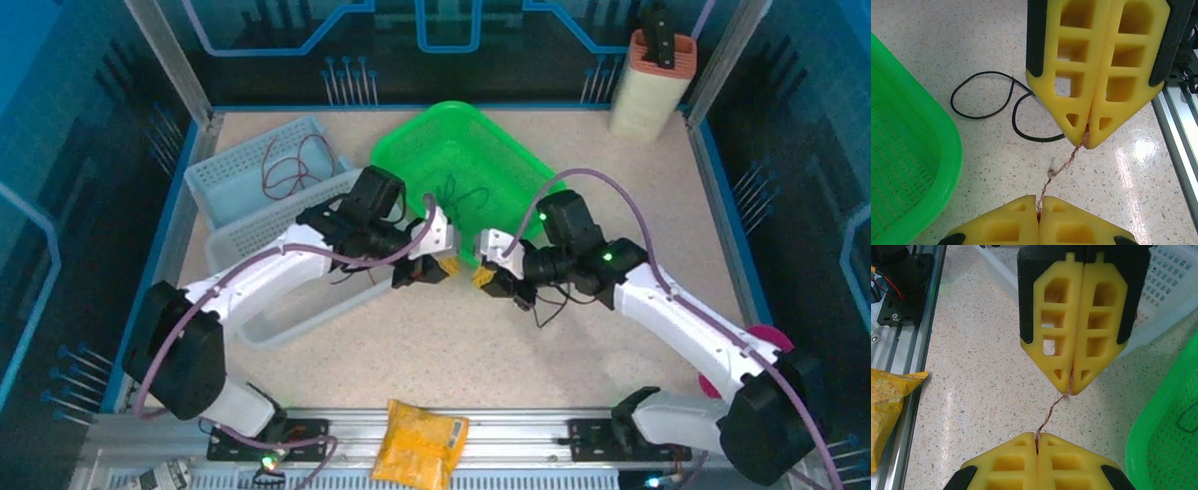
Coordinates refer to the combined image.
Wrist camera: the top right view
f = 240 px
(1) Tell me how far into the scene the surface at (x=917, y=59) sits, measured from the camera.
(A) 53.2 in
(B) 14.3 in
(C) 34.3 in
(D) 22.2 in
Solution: B
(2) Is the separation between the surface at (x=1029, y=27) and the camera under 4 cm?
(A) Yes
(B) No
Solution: B
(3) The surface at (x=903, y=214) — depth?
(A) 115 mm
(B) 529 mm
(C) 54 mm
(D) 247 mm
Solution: D
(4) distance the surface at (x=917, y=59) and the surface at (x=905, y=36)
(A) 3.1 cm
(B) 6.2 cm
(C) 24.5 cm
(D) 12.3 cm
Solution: B
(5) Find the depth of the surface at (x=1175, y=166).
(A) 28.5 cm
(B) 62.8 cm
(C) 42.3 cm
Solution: A
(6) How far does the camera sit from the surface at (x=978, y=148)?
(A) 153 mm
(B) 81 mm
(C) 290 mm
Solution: C
